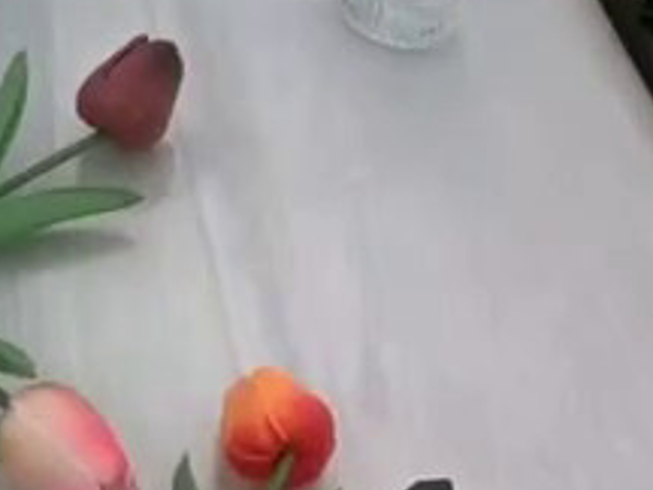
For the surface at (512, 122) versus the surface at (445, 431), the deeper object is the surface at (512, 122).
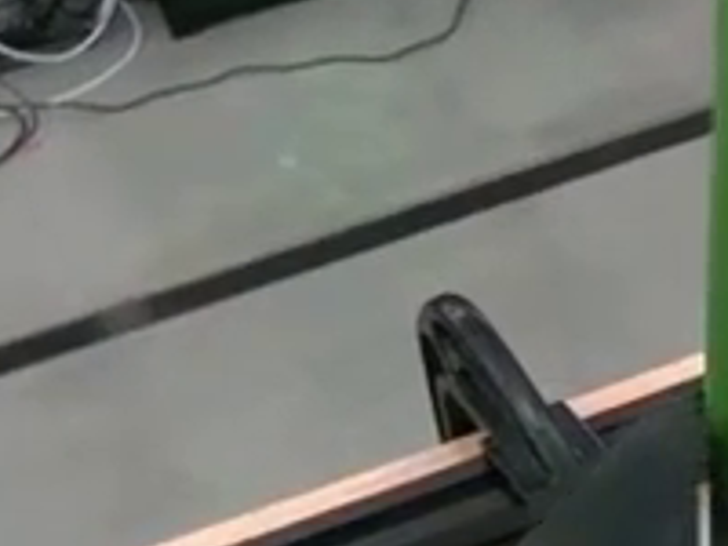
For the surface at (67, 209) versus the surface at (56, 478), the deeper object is the surface at (67, 209).
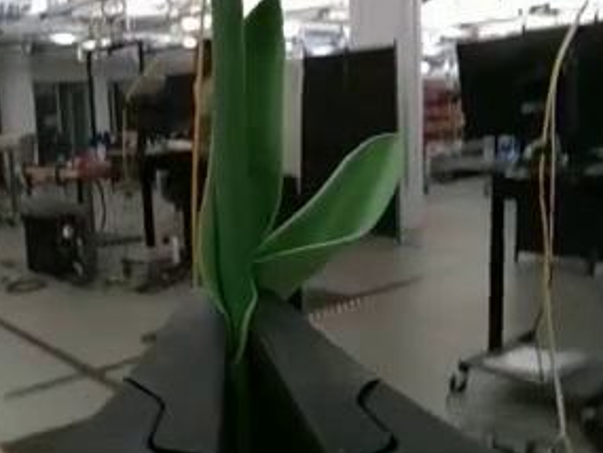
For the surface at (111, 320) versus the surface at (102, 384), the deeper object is the surface at (111, 320).
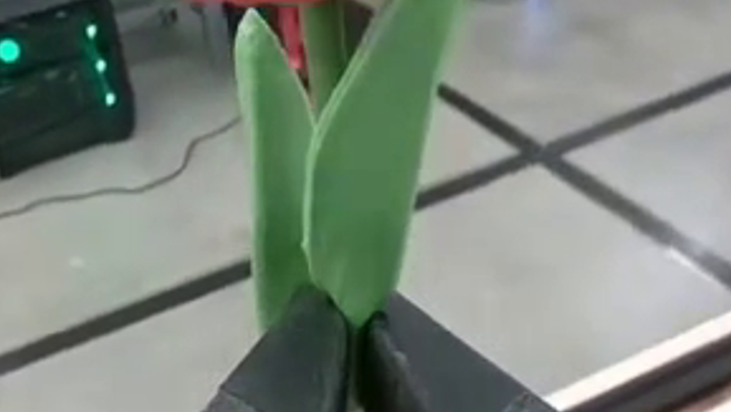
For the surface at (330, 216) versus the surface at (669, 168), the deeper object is the surface at (669, 168).
